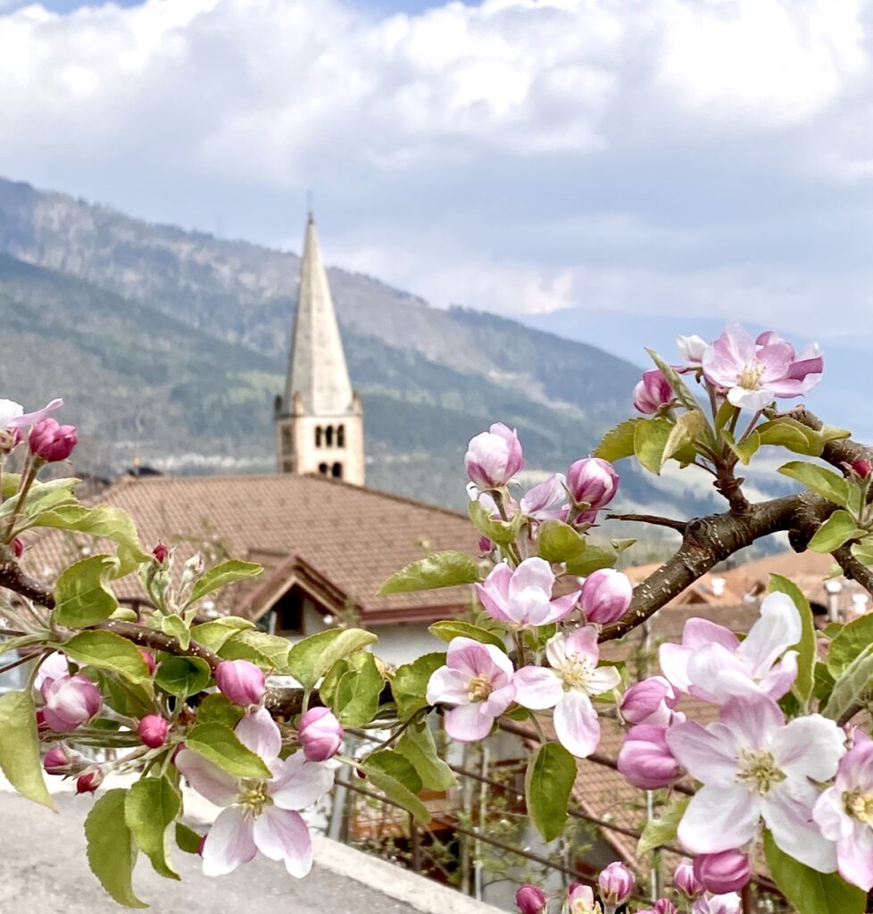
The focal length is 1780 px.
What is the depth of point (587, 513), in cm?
48.5
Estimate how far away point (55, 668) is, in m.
0.485
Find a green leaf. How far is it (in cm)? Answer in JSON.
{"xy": [804, 637], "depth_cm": 46.4}
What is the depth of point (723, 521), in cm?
49.1
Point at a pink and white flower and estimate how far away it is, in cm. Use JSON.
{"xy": [757, 777], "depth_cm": 46.3}
